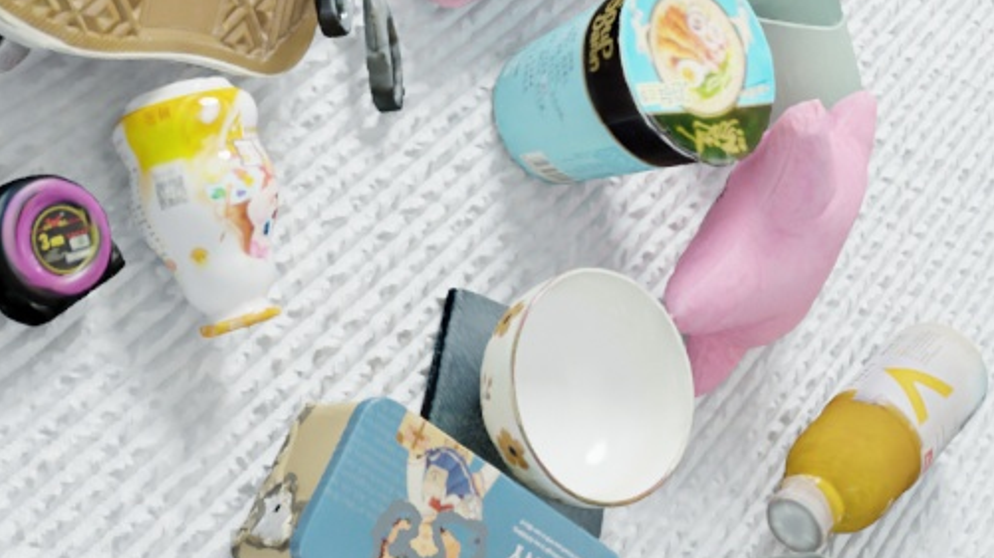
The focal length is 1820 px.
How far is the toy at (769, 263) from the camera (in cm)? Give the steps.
Opposite edges: (875, 98), (695, 394)
True size ≈ 18.6 cm
Size in the image = √((875 − 695)² + (394 − 98)²) = 346 px
Distance from the camera = focal length × true size ÷ size in the image = 1820 × 18.6 ÷ 346 = 97.8 cm
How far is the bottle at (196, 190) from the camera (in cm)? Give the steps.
Opposite edges: (175, 81), (247, 327)
True size ≈ 11.1 cm
Size in the image = √((247 − 175)² + (327 − 81)²) = 256 px
Distance from the camera = focal length × true size ÷ size in the image = 1820 × 11.1 ÷ 256 = 78.9 cm
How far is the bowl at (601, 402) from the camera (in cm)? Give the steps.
Opposite edges: (587, 267), (587, 507)
True size ≈ 11.7 cm
Size in the image = 507 − 267 = 240 px
Distance from the camera = focal length × true size ÷ size in the image = 1820 × 11.7 ÷ 240 = 88.7 cm
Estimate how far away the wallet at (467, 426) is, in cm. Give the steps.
Opposite edges: (473, 292), (589, 532)
True size ≈ 13.4 cm
Size in the image = √((589 − 473)² + (532 − 292)²) = 267 px
Distance from the camera = focal length × true size ÷ size in the image = 1820 × 13.4 ÷ 267 = 91.3 cm
